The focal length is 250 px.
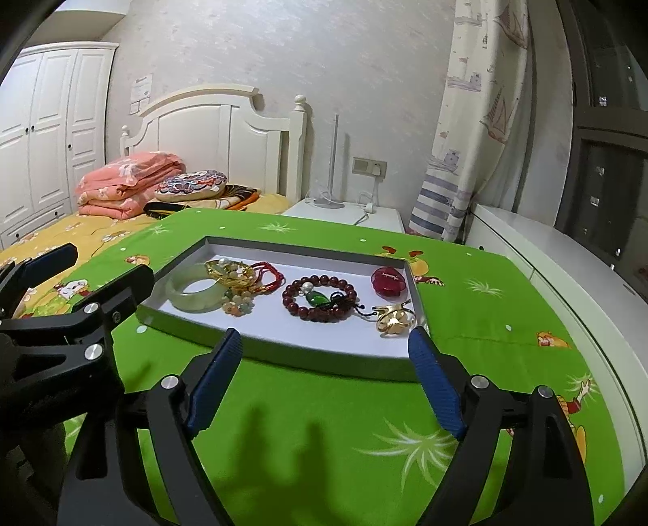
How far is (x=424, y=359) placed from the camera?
94 millimetres

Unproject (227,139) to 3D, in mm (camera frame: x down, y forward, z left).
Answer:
(-724, 1204, 555)

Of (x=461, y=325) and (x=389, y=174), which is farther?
(x=389, y=174)

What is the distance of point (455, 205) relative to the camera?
69.6 centimetres

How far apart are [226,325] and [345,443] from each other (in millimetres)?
153

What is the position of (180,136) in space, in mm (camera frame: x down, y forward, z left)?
(-826, 1228, 924)

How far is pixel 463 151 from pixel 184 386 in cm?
101.3

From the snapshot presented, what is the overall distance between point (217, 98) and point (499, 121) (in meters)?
1.374

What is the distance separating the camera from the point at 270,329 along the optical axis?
0.746 feet

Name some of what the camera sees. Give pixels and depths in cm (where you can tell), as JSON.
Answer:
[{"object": "pale green jade bangle", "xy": [194, 291]}, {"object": "dark red bead bracelet", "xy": [319, 299]}, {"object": "green cartoon-print cloth", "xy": [324, 424], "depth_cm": 15.0}, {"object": "shallow grey tray", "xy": [283, 356], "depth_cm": 18.5}, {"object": "white ledge", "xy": [567, 259]}]

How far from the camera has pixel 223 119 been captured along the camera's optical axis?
1.147 meters

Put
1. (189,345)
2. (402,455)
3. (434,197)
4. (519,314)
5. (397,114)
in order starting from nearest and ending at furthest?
1. (402,455)
2. (189,345)
3. (519,314)
4. (434,197)
5. (397,114)

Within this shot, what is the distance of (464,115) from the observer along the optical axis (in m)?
0.713

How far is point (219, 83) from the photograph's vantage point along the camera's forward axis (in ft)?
3.373

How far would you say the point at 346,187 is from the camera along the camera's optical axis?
1256 millimetres

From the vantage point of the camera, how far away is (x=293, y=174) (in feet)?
4.058

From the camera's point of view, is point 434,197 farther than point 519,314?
Yes

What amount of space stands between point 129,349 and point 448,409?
0.257m
